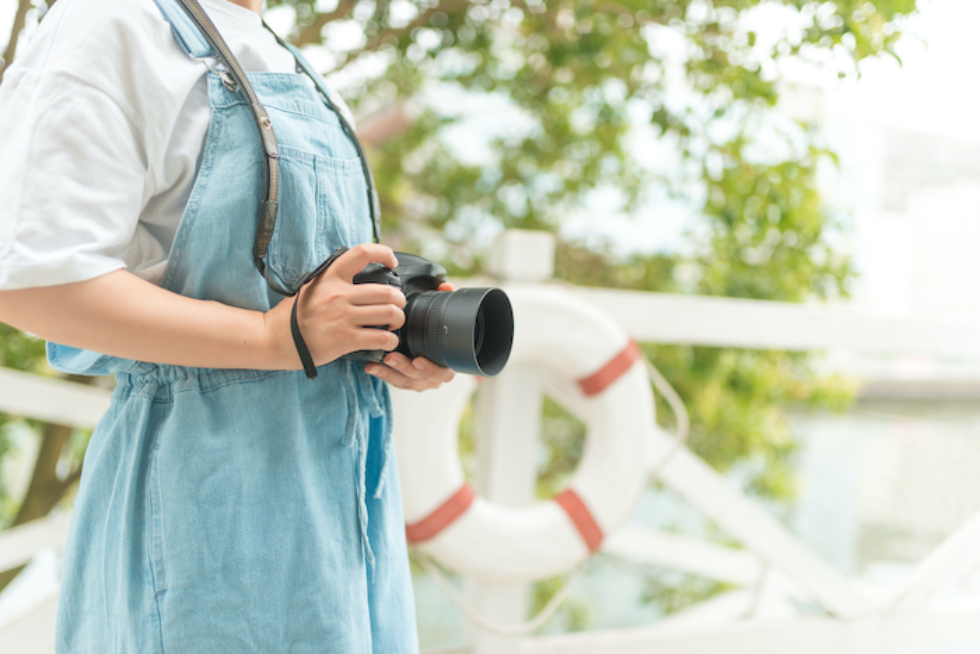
[request] In this image, which is closer: the life ring near (598, 475) or the black dslr camera near (444, 318)?
A: the life ring
B: the black dslr camera
[reply] B: the black dslr camera
[request] What's the camera's distance to the lens focus ring near (436, 327)?
A: 97.9 cm
B: 64.5 cm
[reply] A: 97.9 cm
[request] The surface at (553, 319) further away than the surface at (227, 230)?
A: Yes
B: No
[reply] A: Yes
[request] How far off is the overall pocket near (315, 213) from whoever took this picture?
A: 37.0 cm
B: 60.7 cm
C: 99.4 cm
D: 162.9 cm
[reply] C: 99.4 cm
[request] Depth reading at the surface at (98, 231)?
A: 152.3 cm
B: 85.1 cm
[reply] B: 85.1 cm
[request] Could you estimate how far the surface at (51, 87) is from the camera?
A: 173.3 cm
B: 20.1 cm
C: 41.2 cm
D: 84.5 cm
[reply] D: 84.5 cm
